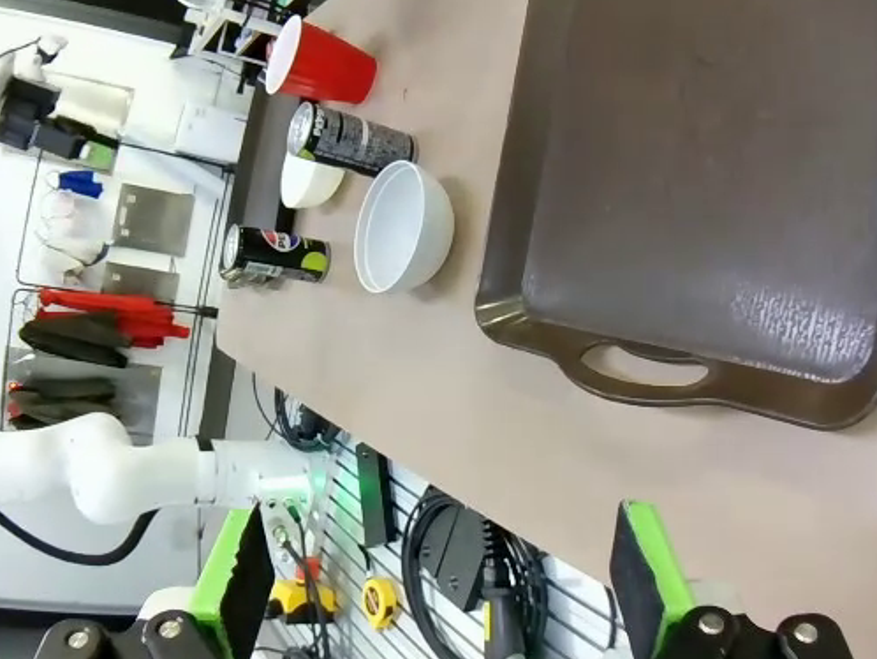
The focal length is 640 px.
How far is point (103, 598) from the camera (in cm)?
400.8
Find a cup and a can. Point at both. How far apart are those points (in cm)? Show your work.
Cup: at (312, 66), depth ≈ 65.7 cm
Can: at (328, 136), depth ≈ 54.4 cm
Offset across the image ≈ 12.9 cm
Depth offset = 65.7 - 54.4 = 11.3 cm
Straight-line distance = √(offset across the image² + depth offset²) = √(12.9² + 11.3²) = 17.1 cm
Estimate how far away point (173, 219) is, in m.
3.863
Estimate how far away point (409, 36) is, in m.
0.650
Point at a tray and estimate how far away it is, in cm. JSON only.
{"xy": [700, 207], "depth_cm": 32.3}
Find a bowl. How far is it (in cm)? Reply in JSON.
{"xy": [309, 184], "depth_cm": 74.1}
